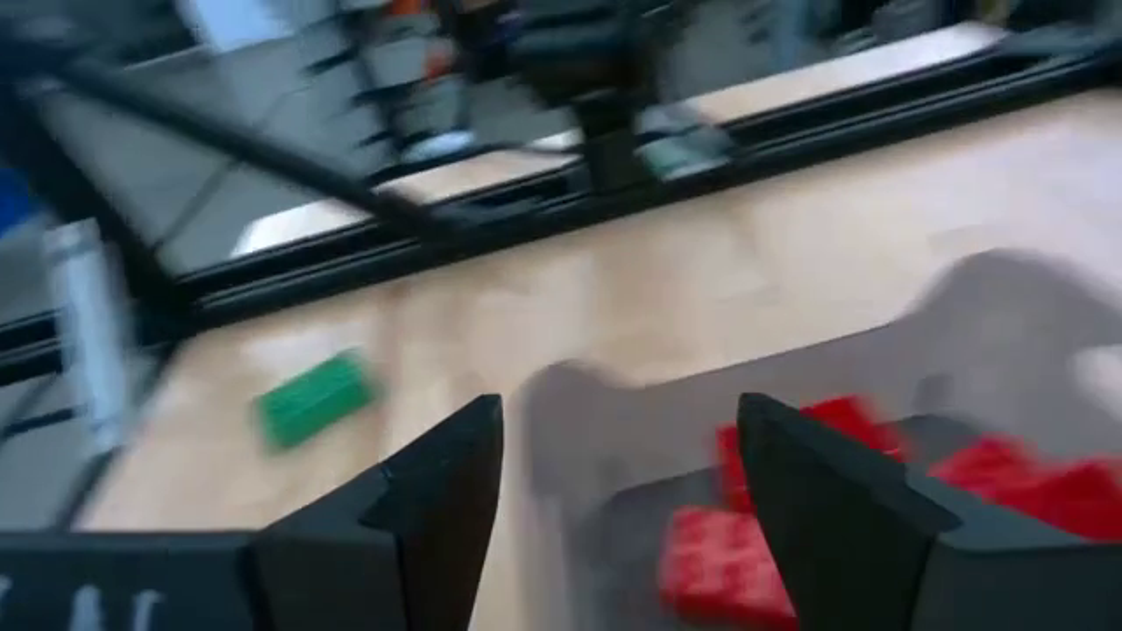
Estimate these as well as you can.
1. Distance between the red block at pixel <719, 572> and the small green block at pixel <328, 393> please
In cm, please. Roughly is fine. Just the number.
23
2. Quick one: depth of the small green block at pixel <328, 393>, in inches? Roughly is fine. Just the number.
13
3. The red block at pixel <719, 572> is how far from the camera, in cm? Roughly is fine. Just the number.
19
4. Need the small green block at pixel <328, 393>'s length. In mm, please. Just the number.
61
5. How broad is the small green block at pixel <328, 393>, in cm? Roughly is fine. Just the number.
3
